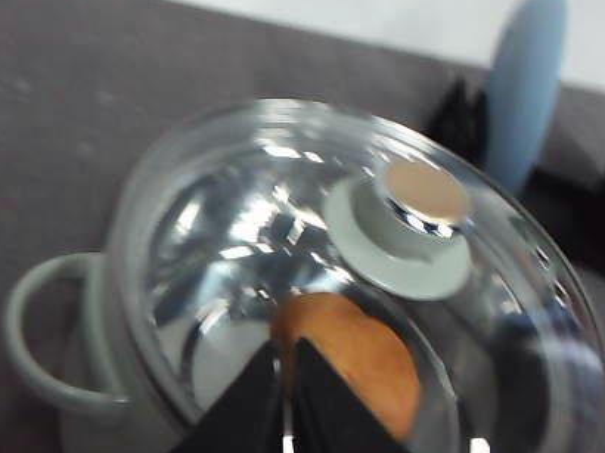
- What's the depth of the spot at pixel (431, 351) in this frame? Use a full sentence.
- Measured from the camera, the spot at pixel (431, 351) is 0.431 m away.
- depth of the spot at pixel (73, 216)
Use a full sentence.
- The spot at pixel (73, 216) lies at roughly 0.471 m from the camera.
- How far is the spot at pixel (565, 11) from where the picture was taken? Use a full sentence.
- The spot at pixel (565, 11) has a depth from the camera of 0.513 m.
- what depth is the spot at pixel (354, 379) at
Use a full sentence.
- In this image, the depth of the spot at pixel (354, 379) is roughly 0.328 m.
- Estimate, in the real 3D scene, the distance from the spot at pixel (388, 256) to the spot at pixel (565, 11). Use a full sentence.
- A string stretched from the spot at pixel (388, 256) to the spot at pixel (565, 11) would measure 0.337 m.
